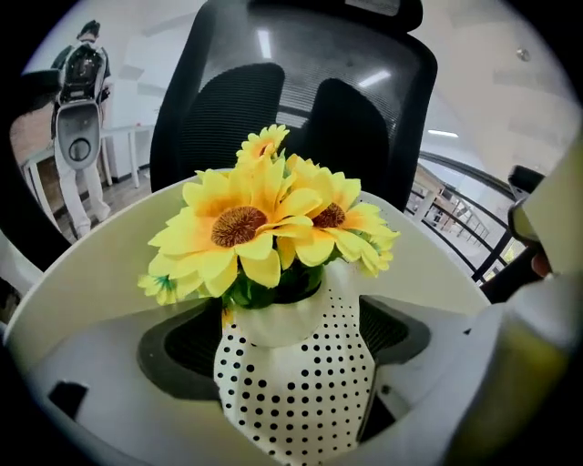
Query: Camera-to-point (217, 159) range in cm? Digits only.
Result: 19.3
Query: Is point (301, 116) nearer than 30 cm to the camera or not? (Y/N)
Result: Y
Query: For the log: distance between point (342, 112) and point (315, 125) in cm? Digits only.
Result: 5.1
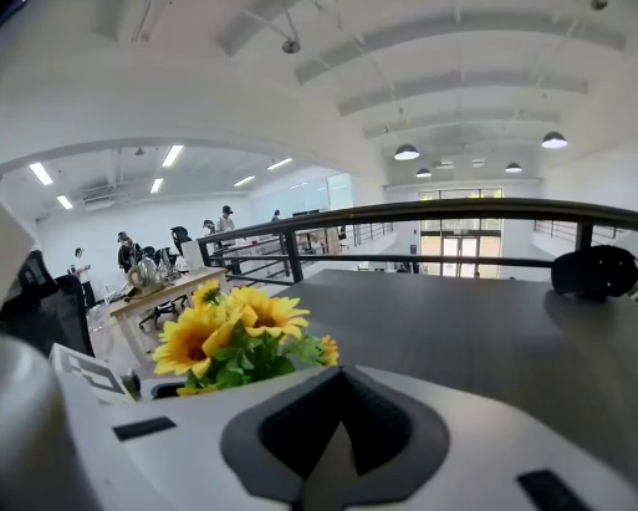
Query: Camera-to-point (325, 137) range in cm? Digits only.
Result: 406.1
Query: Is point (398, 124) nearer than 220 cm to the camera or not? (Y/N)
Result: N
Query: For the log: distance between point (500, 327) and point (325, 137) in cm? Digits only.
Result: 476.6
